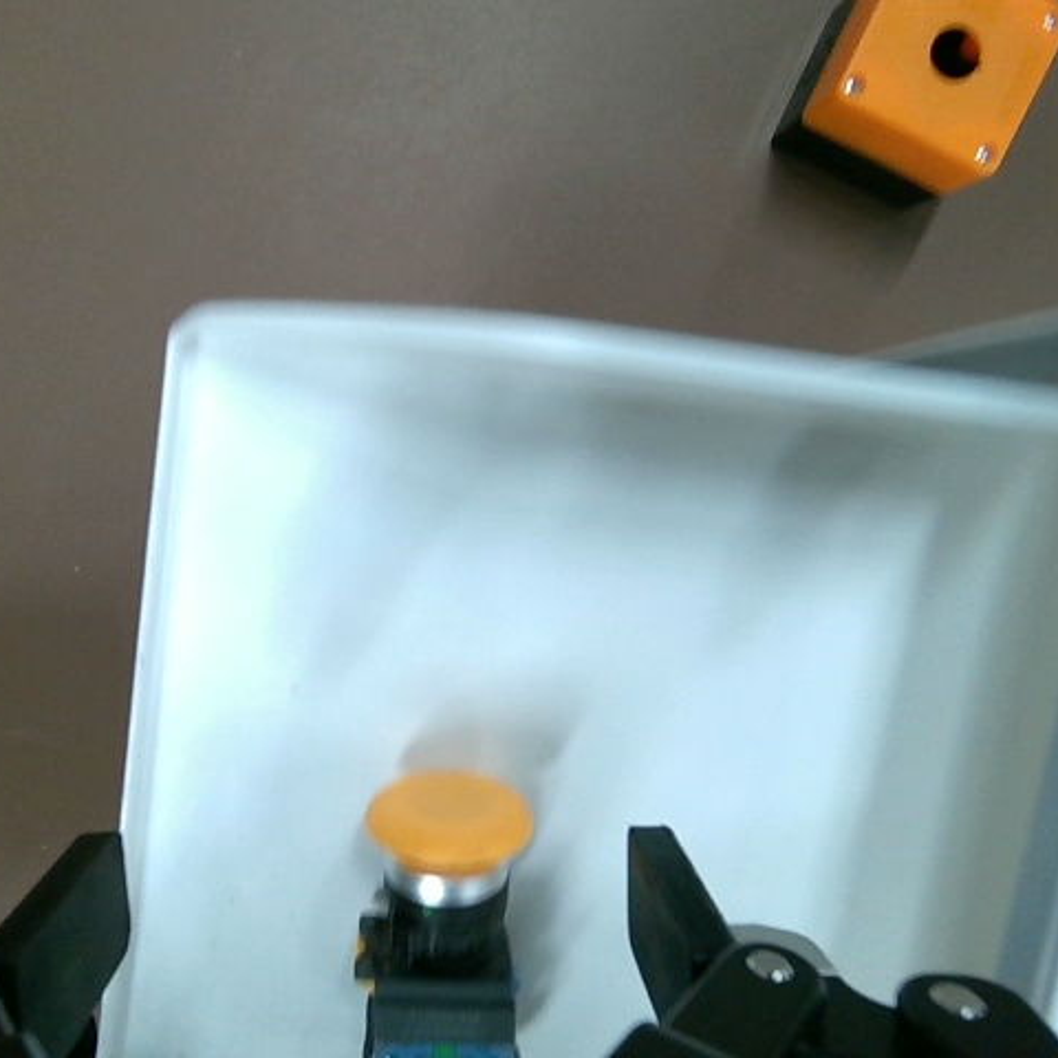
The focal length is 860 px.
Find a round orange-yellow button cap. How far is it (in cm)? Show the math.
Pixel: (450, 818)
Endpoints: (364, 825), (532, 825)
Apparent size = 532 - 364 = 168 px
Physical size ≈ 4.1 cm
Distance from the camera = focal length · physical size / apparent size = 860 · 4.1 / 168 = 21.0 cm
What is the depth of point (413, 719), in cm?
22.6
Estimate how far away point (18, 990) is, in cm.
11.3
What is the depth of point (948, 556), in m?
0.220
